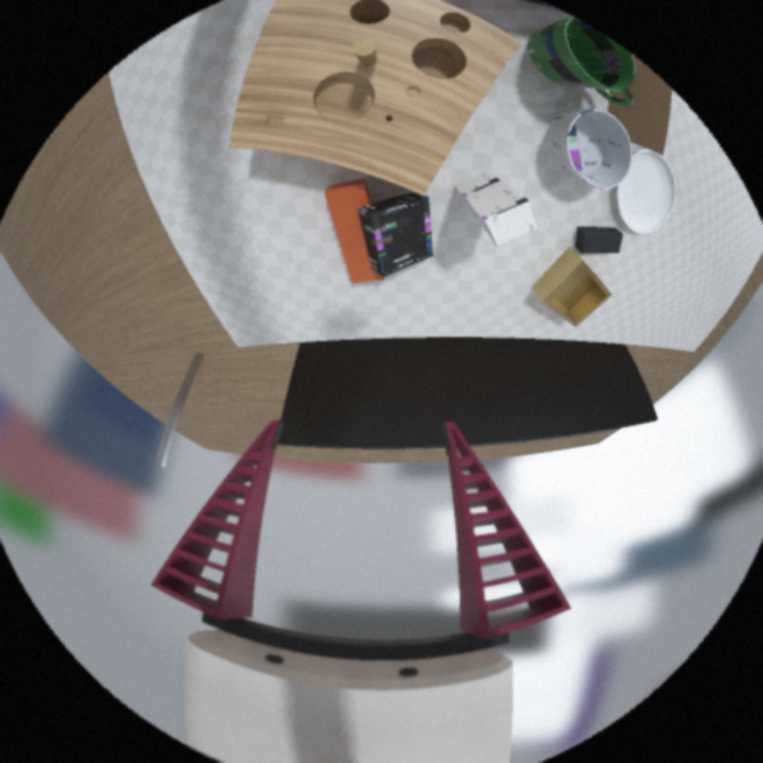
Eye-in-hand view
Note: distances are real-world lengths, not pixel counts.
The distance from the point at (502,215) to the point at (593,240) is 219 mm.
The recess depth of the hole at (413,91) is 5 mm.
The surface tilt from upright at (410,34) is 90°.
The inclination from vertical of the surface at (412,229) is 58°.
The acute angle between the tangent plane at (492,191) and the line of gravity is 0°.
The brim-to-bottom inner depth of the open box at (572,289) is 32 mm.
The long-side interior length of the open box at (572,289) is 92 mm.
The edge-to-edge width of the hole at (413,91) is 12 mm.
